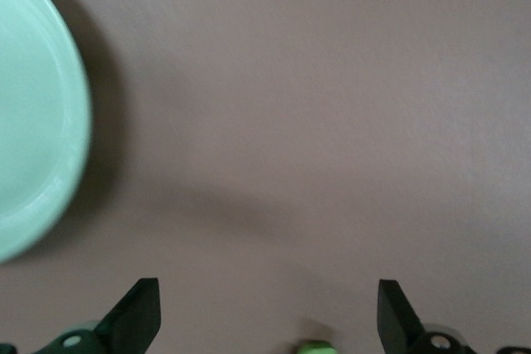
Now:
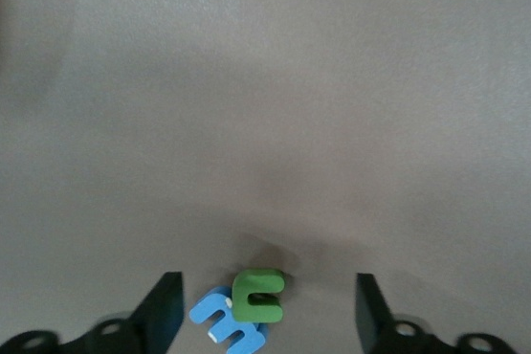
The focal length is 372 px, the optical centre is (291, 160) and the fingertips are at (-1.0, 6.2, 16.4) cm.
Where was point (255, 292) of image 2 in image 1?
out of view
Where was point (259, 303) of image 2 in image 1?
out of view
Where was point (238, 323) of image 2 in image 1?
out of view
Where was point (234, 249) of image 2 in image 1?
[297, 328]
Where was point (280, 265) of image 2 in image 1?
[331, 339]
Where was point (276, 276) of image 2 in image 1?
[329, 348]
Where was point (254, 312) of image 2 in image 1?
out of view
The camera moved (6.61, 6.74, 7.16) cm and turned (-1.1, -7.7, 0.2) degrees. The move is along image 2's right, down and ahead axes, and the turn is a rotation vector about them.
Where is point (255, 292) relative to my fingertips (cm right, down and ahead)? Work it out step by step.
Same point in image 1: out of view, so can't triangulate
Estimated depth ~ 17.3 cm
Right of the camera = (x - centre x) * depth / focal length = (255 - 291) * 17.3 / 372 = -1.7 cm
Down from the camera = (y - centre y) * depth / focal length = (292 - 160) * 17.3 / 372 = 6.1 cm
Offset = (right, down, depth) - fingertips = (-1.7, 6.1, 17.3) - (-1.0, 6.2, 16.4) = (-0.7, -0.1, 0.9) cm
Between the fingers? maybe
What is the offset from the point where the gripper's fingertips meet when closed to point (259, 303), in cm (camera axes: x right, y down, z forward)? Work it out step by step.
Same point in image 1: out of view, so can't triangulate
Estimated depth ~ 17.2 cm
Right of the camera = (x - centre x) * depth / focal length = (259 - 291) * 17.2 / 372 = -1.5 cm
Down from the camera = (y - centre y) * depth / focal length = (303 - 160) * 17.2 / 372 = 6.6 cm
Offset = (right, down, depth) - fingertips = (-1.5, 6.6, 17.2) - (-1.0, 6.2, 16.4) = (-0.5, 0.4, 0.8) cm
Between the fingers? maybe
